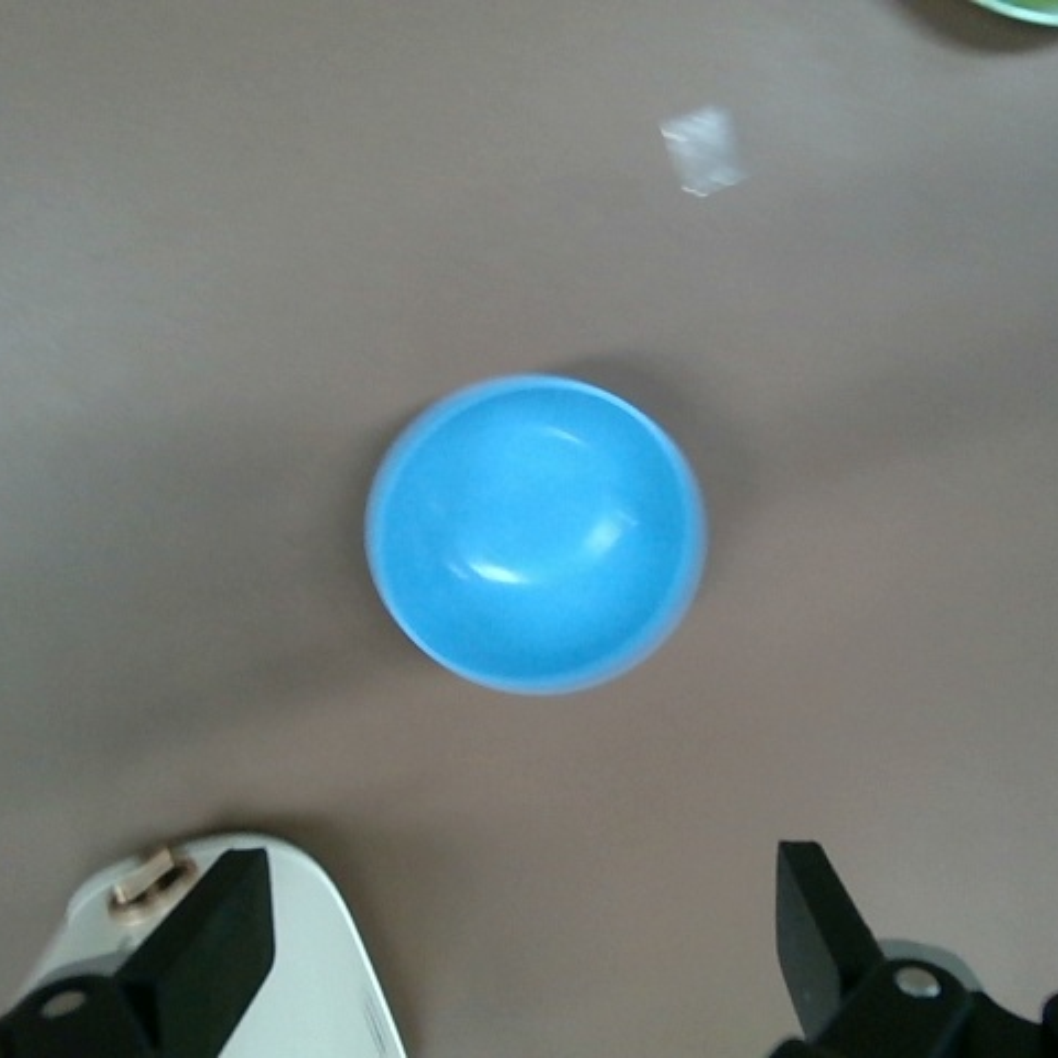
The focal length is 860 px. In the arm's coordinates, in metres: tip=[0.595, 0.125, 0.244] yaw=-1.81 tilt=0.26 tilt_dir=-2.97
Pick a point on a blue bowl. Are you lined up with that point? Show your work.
Blue bowl: at (534, 519)
Going straight down, the gripper lands at: (502, 510)
Offset right in the image ≈ 0.015 m
Offset up in the image ≈ -0.005 m
Image right, in the arm's axes = (cos(yaw), sin(yaw)) = (cos(-1.81), sin(-1.81)) = (-0.237, -0.972)
Image up, in the arm's axes = (-sin(yaw), cos(yaw)) = (0.972, -0.237)
Move = offset right * image right + offset up * image up = 0.015 * (-0.237, -0.972) + (-0.005) * (0.972, -0.237) = (-0.008, -0.013) m
Target = tip + move = (0.595, 0.125) + (-0.008, -0.013) = (0.587, 0.112) m
Distance to move = sqrt((-0.008)^2 + (-0.013)^2) = 0.015 m
Lined up (within 0.02 m)? 0.015 < 0.02, so yes
